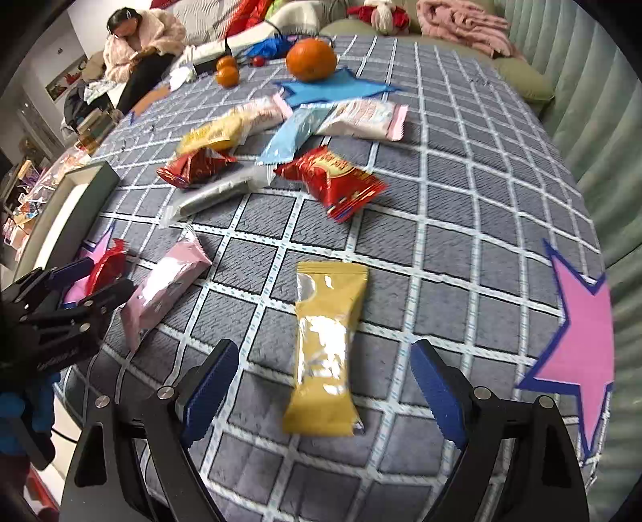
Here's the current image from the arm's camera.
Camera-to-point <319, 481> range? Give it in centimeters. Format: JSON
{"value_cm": 9.5}
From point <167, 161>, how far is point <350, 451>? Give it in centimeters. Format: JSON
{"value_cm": 30.2}
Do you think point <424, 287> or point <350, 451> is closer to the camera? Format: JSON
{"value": "point <350, 451>"}
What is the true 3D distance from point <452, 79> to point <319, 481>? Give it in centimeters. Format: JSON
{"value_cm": 46.9}
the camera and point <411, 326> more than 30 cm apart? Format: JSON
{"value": false}
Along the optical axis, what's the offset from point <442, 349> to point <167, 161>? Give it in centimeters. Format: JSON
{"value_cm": 9.0}
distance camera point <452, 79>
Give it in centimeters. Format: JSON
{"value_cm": 24.6}
